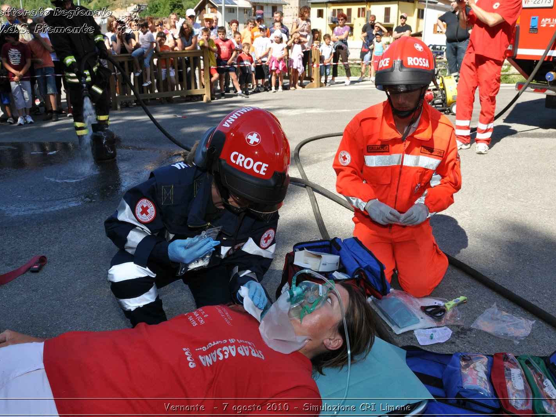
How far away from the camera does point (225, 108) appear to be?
11035mm

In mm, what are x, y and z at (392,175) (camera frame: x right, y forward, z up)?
(848, 3549, 248)

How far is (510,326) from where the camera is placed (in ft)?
9.93

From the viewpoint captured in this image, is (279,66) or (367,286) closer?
(367,286)

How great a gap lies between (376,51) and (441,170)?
45.1 ft

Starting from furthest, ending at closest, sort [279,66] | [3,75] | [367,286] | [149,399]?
[279,66] → [3,75] → [367,286] → [149,399]

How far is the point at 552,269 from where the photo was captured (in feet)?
12.1

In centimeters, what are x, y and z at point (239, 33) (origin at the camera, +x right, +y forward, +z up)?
(-113, 1403, 509)

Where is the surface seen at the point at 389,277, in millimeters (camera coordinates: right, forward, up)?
(835, 3595, -516)

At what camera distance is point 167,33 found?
42.0 feet

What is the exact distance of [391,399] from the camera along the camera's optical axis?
223 cm

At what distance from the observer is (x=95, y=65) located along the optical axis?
270 inches

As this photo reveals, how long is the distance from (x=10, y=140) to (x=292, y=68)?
880 cm

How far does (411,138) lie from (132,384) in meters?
2.51

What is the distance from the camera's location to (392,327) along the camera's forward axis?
10.1 ft

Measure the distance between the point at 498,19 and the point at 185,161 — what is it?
4908 mm

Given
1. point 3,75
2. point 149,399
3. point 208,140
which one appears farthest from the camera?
point 3,75

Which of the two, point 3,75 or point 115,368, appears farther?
point 3,75

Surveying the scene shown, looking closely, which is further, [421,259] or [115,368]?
[421,259]

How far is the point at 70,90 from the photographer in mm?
6891

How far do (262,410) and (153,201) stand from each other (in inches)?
49.5

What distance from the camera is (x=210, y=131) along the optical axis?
245 cm

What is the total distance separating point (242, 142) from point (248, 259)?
0.75m
